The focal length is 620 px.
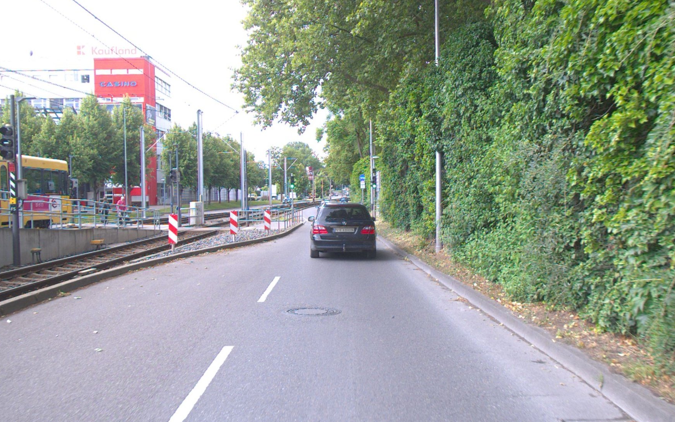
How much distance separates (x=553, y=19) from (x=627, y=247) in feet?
6.92

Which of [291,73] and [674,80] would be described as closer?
[674,80]

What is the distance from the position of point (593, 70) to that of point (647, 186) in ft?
3.59

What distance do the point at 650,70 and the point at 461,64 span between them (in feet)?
24.5

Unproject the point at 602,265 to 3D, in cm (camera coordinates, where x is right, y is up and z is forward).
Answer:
(272, -53, 633)

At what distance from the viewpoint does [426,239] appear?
1912 cm

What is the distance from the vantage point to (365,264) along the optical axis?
15.1 metres

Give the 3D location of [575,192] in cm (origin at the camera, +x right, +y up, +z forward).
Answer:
(255, 19, 662)

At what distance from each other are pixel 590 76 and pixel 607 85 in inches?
6.8

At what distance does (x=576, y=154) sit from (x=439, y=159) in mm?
9452

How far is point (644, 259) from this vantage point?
525 cm

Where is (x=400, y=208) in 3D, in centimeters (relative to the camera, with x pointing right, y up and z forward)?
(265, 10, 2597)

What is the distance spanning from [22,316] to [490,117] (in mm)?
7603

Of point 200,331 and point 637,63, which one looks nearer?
point 637,63

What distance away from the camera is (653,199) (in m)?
5.05

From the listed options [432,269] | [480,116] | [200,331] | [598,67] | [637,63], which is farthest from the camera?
[432,269]

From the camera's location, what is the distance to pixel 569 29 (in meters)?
5.74

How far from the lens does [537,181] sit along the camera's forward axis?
7.44 m

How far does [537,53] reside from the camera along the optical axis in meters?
6.39

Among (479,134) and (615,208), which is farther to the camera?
(479,134)

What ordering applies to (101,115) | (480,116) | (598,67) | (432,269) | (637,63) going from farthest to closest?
(101,115), (432,269), (480,116), (598,67), (637,63)

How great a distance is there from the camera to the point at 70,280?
12.6 m

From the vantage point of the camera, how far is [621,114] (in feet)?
16.7
